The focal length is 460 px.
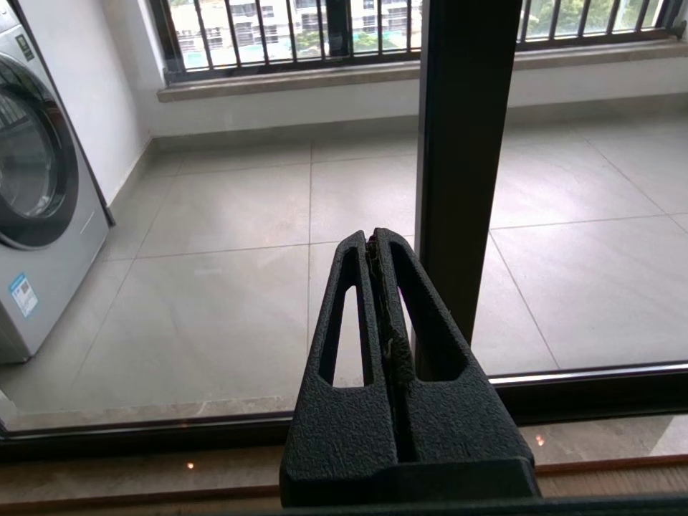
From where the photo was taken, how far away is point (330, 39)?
2009 millimetres

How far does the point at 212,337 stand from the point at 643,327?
1131 mm

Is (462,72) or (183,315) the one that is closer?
(462,72)

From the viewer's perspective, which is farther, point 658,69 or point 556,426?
point 658,69

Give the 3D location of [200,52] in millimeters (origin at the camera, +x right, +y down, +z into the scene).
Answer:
(-634, -899, 2001)

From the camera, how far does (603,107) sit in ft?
6.97

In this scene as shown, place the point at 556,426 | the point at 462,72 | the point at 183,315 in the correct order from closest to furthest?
the point at 462,72, the point at 556,426, the point at 183,315

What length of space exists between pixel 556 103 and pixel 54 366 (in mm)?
2177

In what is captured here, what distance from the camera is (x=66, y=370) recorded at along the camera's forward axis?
118.6 cm

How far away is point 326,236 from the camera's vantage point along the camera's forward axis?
1558 mm

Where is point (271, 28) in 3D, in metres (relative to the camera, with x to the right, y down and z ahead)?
(-0.314, -0.984, 1.966)

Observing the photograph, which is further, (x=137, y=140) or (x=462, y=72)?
(x=137, y=140)

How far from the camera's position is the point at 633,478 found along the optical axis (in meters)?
0.84

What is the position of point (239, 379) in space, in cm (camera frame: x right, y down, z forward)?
(-26.3, 30.0, 113.1)

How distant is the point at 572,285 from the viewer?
132.2 centimetres

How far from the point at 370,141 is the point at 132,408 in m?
1.43

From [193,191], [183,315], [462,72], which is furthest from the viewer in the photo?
[193,191]

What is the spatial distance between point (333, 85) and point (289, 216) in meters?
0.69

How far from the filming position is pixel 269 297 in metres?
1.35

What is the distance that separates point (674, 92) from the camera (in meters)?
2.08

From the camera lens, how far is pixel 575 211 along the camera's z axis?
5.199 feet

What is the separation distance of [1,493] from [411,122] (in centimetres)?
187.7

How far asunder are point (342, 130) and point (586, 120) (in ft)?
3.56
